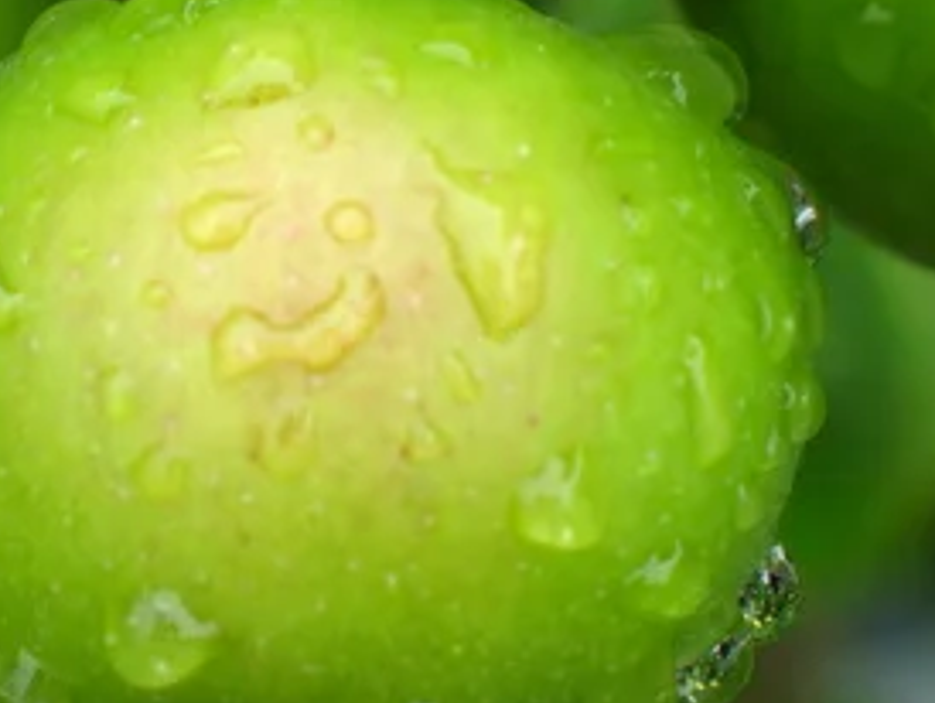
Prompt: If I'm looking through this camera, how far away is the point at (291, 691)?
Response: approx. 288 mm

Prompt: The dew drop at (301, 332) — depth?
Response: approx. 283 mm

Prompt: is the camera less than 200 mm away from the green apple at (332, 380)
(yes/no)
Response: no

